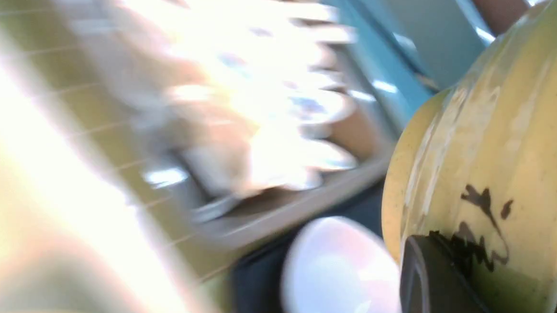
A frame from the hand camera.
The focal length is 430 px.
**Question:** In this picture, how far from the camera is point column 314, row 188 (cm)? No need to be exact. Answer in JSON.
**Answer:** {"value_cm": 36}

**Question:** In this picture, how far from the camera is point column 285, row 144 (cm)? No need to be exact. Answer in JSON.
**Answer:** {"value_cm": 40}

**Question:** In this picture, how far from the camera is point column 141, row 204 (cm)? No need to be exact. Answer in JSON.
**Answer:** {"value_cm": 38}

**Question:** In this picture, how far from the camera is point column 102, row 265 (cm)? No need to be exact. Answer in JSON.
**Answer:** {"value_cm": 35}

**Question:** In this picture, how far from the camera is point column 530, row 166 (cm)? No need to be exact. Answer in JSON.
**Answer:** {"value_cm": 8}

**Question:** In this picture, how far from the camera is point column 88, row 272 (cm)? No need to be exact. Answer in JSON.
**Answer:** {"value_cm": 35}

